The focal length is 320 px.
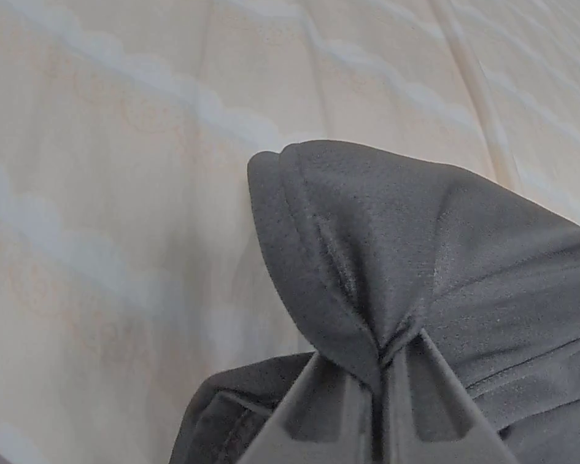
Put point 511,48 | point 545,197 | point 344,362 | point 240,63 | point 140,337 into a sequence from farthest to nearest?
point 511,48, point 545,197, point 240,63, point 140,337, point 344,362

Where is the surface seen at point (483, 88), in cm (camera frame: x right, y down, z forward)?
(13.2, -9.6, 17.6)

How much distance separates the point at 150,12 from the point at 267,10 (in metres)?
0.07

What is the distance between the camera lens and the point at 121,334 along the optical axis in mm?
107

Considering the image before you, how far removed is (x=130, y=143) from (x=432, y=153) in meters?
0.14

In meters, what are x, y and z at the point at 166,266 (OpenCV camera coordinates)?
(-0.044, 0.013, 0.116)

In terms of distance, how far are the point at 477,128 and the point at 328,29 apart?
0.11m

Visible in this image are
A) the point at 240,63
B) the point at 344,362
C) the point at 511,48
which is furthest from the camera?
the point at 511,48

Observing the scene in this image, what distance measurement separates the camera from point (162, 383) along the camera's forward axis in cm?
10.6

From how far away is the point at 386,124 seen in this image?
6.04 inches

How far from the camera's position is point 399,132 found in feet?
0.51

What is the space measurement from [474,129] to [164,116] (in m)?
0.17

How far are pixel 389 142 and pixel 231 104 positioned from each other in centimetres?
8.0

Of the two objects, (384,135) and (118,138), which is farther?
(384,135)

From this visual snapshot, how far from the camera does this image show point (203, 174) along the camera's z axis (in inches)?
5.02

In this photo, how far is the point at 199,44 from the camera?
0.466 feet

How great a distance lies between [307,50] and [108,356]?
16.3 centimetres

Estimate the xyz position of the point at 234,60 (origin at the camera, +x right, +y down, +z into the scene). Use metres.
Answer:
(-0.031, -0.082, 0.145)

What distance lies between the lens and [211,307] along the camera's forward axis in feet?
0.38

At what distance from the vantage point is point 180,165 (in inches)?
4.97

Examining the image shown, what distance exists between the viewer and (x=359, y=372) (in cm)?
7.4

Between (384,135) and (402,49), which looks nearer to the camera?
(384,135)

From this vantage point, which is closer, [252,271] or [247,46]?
[252,271]
